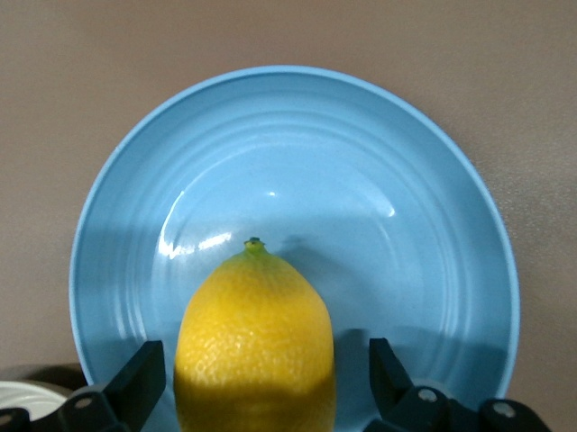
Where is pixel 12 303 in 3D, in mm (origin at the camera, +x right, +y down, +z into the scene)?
(-172, 53, 213)

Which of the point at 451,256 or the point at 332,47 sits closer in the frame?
the point at 451,256

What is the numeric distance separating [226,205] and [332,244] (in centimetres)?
5.5

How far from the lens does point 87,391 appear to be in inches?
4.31

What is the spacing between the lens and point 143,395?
128 mm

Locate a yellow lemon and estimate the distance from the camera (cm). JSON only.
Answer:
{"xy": [256, 342], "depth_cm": 11.1}

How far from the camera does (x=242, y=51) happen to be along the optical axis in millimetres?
181

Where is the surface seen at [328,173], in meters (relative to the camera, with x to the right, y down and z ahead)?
(0.018, -0.021, 0.163)

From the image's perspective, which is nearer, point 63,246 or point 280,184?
point 280,184

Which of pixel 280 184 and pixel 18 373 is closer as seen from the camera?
pixel 280 184

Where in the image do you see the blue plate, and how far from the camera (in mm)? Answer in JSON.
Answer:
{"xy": [407, 225], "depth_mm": 154}

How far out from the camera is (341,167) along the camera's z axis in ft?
0.529

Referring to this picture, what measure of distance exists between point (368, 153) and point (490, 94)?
60 mm

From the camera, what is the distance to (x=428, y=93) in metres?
0.160

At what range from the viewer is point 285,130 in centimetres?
16.5

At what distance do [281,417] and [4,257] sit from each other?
20.9 cm

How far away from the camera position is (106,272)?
17.5cm

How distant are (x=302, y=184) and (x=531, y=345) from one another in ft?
0.402

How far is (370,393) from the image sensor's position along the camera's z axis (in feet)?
0.516
